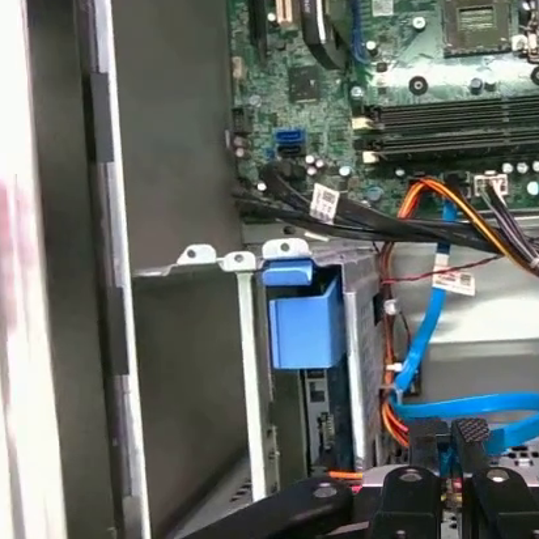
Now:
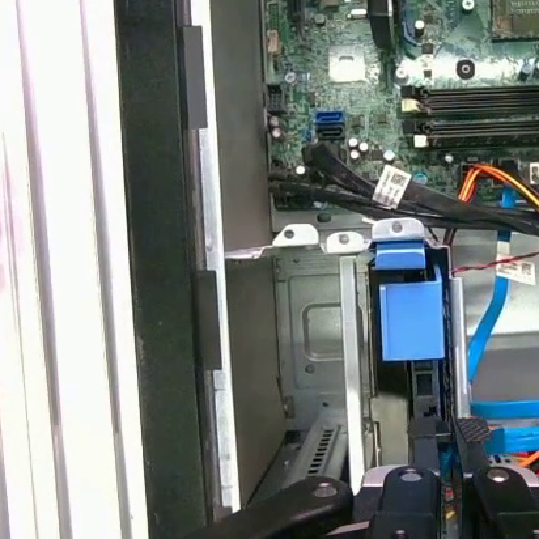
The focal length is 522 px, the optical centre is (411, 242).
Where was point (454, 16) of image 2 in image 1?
[408, 34]
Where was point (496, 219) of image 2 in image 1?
[428, 232]
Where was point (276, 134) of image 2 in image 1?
[239, 153]
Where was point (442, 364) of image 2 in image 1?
[332, 372]
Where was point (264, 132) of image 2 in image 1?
[229, 152]
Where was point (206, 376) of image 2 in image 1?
[115, 380]
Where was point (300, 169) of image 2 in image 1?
[261, 185]
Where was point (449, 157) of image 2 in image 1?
[400, 171]
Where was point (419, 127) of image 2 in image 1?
[369, 144]
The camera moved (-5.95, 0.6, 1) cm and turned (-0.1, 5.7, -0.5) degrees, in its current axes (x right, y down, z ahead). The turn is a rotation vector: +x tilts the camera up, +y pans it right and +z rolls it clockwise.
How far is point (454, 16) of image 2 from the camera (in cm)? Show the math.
In image 1: (408, 34)
Lens distortion: small
Without the rotation = (408, 34) rotated by (0.1, -5.7, 0.5) degrees = (358, 32)
Disparity in x = 358 - 454 = -96 px
Pixels from centre = 358 - 411 = -53 px
Depth = (focal length · move right - pixels from centre · move ahead) / disparity = (522 · (-5.95) - (-53) · 1) / (-96) = (-3105.9 - (-53)) / (-96) = -3052.9 / (-96) = 31.8 cm
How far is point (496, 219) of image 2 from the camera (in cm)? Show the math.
In image 1: (428, 232)
Lens distortion: small
Without the rotation = (428, 232) rotated by (0.1, -5.7, 0.5) degrees = (376, 231)
Disparity in x = 376 - 496 = -120 px
Pixels from centre = 376 - 411 = -35 px
Depth = (focal length · move right - pixels from centre · move ahead) / disparity = (522 · (-5.95) - (-35) · 1) / (-120) = (-3105.9 - (-35)) / (-120) = -3070.9 / (-120) = 25.6 cm
